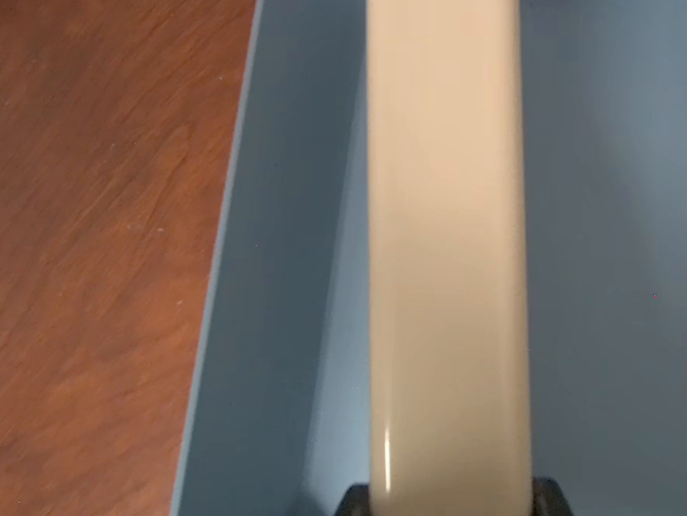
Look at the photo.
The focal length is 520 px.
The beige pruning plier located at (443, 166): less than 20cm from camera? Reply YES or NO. YES
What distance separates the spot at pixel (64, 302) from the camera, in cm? 18.9cm
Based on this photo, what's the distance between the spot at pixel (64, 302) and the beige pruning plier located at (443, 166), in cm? 14.7cm
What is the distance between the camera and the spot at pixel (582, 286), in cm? 12.2cm
